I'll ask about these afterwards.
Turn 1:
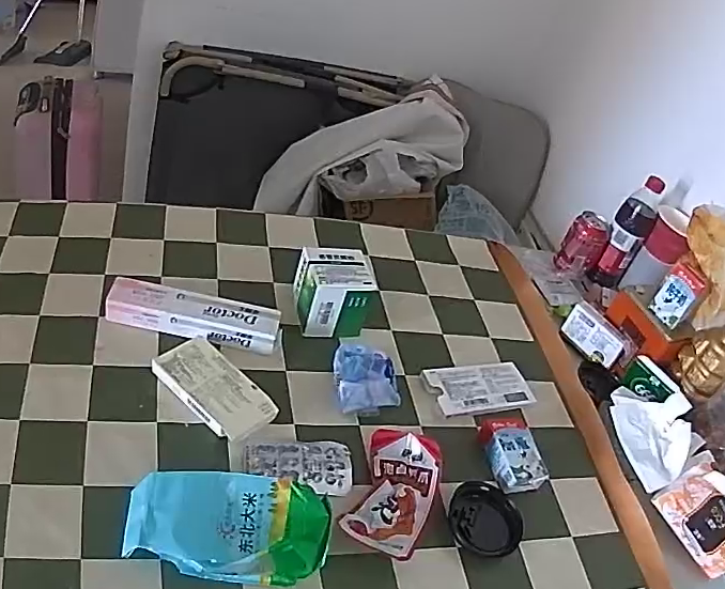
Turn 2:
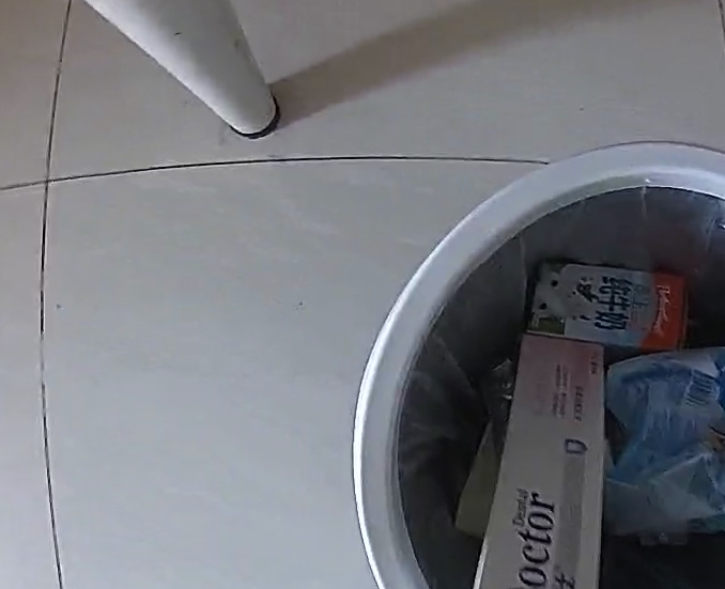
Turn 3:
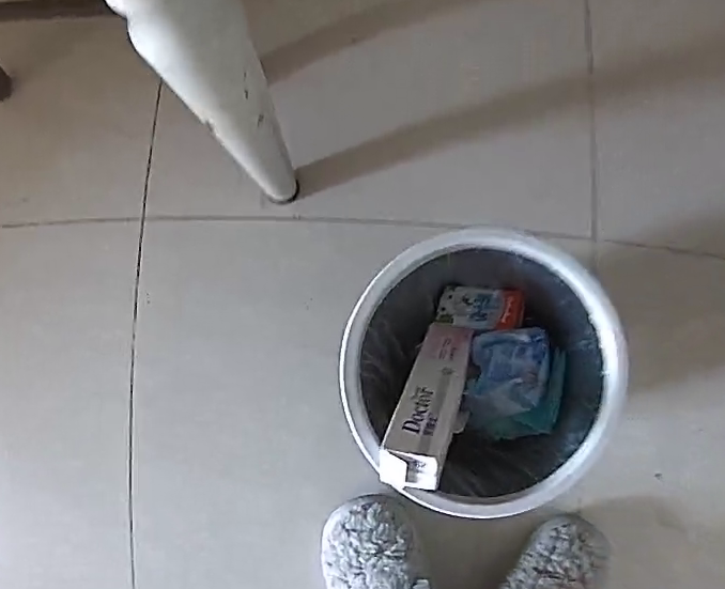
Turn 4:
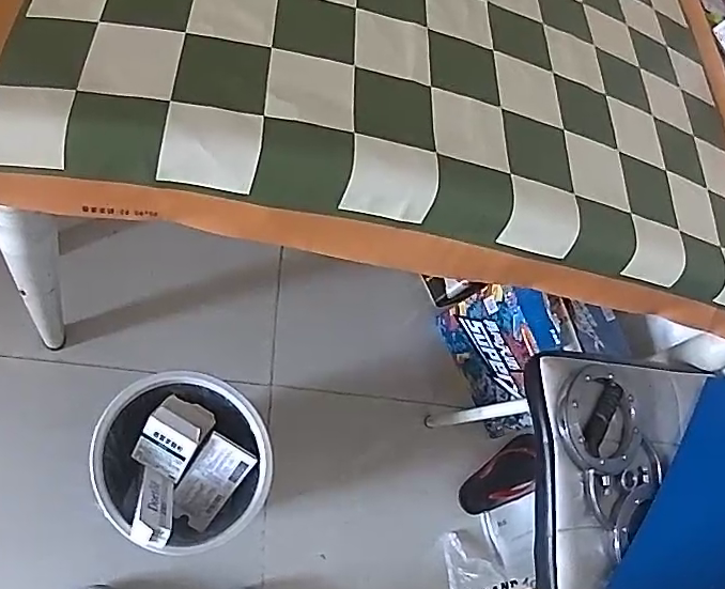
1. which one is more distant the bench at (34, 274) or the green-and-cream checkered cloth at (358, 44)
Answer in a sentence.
Of the pair the bench at (34, 274) and the green-and-cream checkered cloth at (358, 44), the one farther out is the bench.
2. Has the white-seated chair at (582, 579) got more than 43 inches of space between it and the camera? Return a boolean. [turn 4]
False
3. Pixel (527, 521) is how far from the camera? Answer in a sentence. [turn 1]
Pixel (527, 521) sits 27.0 inches from the camera.
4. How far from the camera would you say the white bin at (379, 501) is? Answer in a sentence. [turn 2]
Measured from the camera, the white bin at (379, 501) is 9.2 inches away.
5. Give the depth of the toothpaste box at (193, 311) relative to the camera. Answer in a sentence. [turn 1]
The estimated depth of the toothpaste box at (193, 311) from the camera is 30.1 inches.
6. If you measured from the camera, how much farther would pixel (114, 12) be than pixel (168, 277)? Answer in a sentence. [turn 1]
The distance from the camera to pixel (114, 12) minus the distance to pixel (168, 277) comes out to 68.1 inches.
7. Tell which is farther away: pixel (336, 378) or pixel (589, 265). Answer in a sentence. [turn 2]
When pixel (336, 378) and pixel (589, 265) are compared by camera distance, the farther is pixel (336, 378).
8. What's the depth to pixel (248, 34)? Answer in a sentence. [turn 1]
From the lens, pixel (248, 34) is about 58.5 inches away.
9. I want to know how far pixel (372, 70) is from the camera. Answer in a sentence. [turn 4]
Pixel (372, 70) sits 22.4 inches from the camera.
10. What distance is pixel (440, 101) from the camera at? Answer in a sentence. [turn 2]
The camera is separated from pixel (440, 101) by 20.2 inches.
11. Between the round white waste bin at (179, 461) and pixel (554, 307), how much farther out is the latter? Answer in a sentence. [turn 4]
The front-to-back separation from the round white waste bin at (179, 461) back to pixel (554, 307) is 9.0 inches.
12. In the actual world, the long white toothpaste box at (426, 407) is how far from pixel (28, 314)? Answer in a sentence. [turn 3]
As the crow flies, the long white toothpaste box at (426, 407) to pixel (28, 314) is 23.7 inches.
